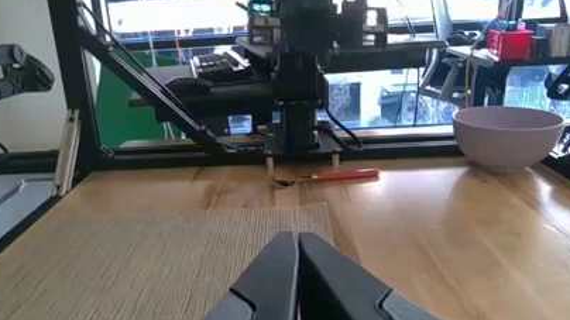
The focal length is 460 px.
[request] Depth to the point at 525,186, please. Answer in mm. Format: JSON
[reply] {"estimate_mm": 658}
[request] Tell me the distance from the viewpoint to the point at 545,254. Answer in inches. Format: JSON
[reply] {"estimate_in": 18.9}
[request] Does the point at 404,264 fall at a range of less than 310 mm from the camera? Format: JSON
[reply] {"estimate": false}
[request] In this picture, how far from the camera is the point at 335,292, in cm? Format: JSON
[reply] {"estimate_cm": 7.3}
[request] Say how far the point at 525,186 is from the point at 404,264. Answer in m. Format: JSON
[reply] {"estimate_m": 0.295}
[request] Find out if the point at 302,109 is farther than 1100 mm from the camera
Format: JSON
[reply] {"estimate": false}
